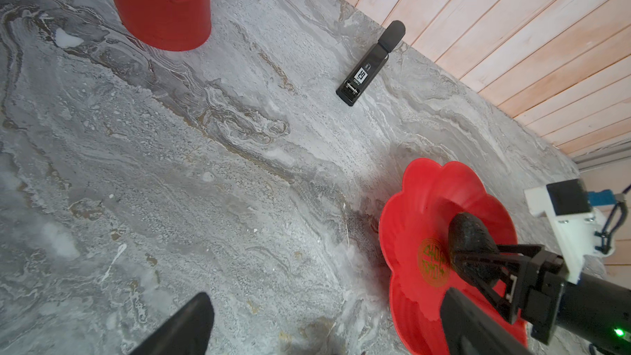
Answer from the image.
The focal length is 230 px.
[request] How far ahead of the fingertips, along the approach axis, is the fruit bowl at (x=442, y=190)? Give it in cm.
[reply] 23.3 cm
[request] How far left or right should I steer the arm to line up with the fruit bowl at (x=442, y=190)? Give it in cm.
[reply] Right 17.6 cm
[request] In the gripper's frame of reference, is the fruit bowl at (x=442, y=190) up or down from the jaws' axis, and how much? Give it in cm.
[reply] Down 9.4 cm
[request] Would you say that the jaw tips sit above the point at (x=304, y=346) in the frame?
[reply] Yes
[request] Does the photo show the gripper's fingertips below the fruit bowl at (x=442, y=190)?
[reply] Yes
